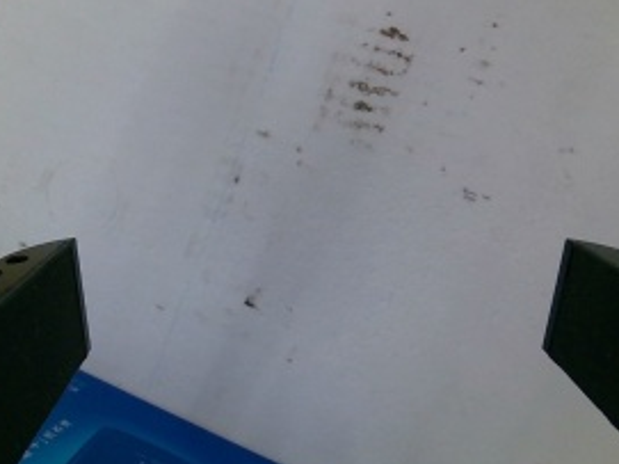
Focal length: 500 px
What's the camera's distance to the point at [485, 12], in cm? 29.3 cm, roughly.
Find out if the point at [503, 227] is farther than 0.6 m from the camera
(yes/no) No.
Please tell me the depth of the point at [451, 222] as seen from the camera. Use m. It's about 0.297 m away.
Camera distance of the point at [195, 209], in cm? Close to 30.4 cm.
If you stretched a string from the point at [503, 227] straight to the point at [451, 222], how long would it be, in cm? Approximately 3.0 cm.
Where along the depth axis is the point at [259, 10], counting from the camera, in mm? About 300 mm from the camera.
